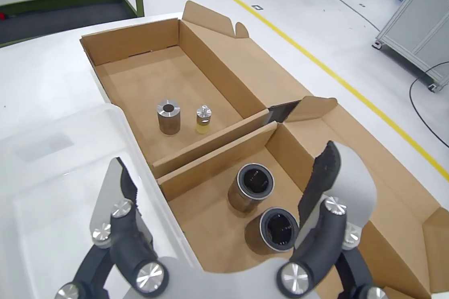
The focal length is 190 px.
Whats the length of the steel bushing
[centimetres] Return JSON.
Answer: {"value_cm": 6.0}
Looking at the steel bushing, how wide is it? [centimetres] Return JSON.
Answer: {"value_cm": 3.5}
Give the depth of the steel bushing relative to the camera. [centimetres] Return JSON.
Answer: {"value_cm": 31.4}
